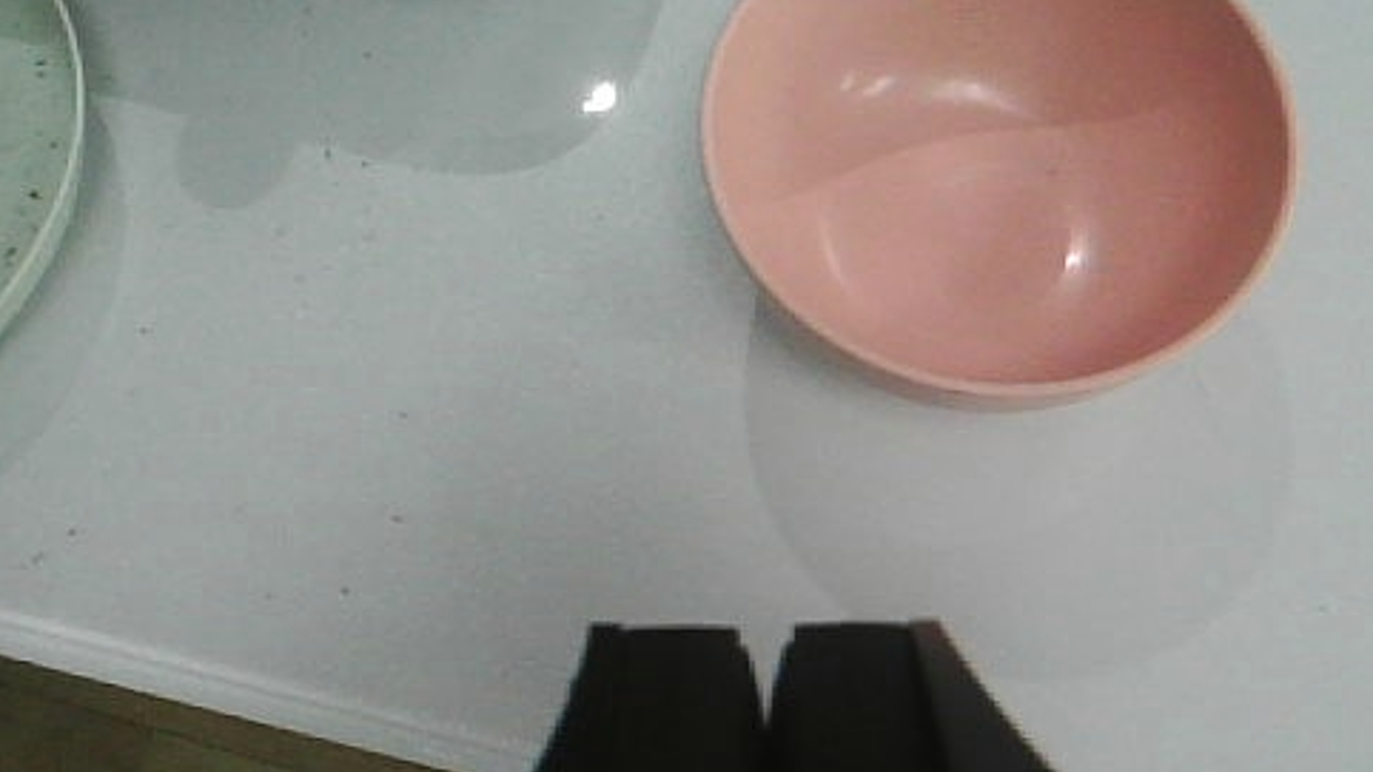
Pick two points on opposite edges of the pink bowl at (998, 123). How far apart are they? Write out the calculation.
Real span: about 13.2 cm
Edges: (705, 143), (1291, 143)
Span in pixels = 1291 - 705 = 586 px
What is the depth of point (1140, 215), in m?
0.352
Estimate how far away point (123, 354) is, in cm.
35.8
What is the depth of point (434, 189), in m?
0.378
